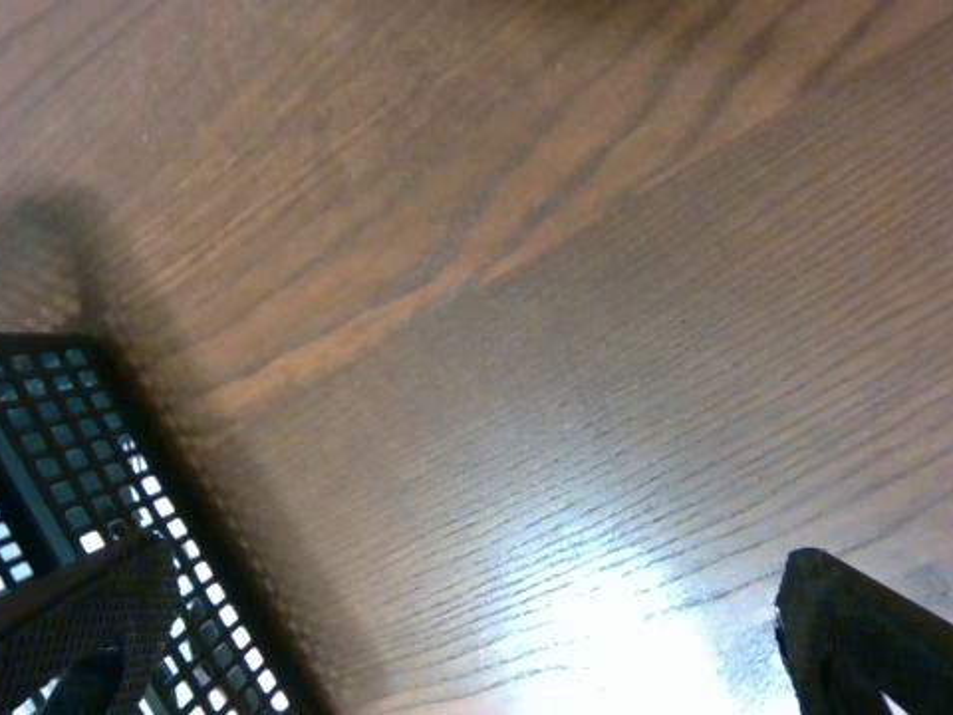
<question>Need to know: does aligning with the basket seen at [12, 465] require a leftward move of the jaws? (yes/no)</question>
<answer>yes</answer>
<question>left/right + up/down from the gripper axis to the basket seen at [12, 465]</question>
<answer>left 18.1 centimetres, then down 7.2 centimetres</answer>
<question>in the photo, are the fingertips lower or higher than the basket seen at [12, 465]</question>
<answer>lower</answer>
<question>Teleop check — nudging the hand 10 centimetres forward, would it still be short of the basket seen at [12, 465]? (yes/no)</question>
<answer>yes</answer>
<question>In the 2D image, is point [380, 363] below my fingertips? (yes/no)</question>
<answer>no</answer>
